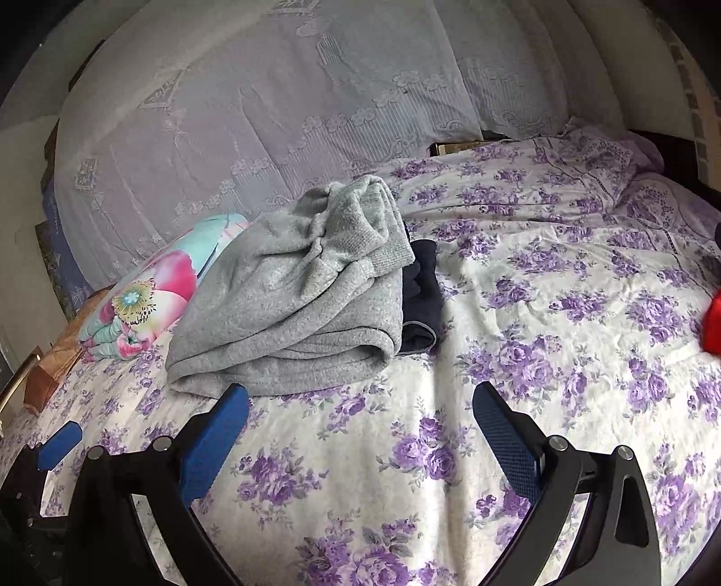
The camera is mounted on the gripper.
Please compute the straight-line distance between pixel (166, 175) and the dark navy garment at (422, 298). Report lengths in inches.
~30.4 in
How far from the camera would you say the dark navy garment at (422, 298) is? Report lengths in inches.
~9.6 in
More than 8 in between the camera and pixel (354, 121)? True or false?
True
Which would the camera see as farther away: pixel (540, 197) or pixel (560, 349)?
Pixel (540, 197)
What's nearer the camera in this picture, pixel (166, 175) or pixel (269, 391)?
Pixel (269, 391)
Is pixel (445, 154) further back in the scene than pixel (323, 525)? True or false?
True
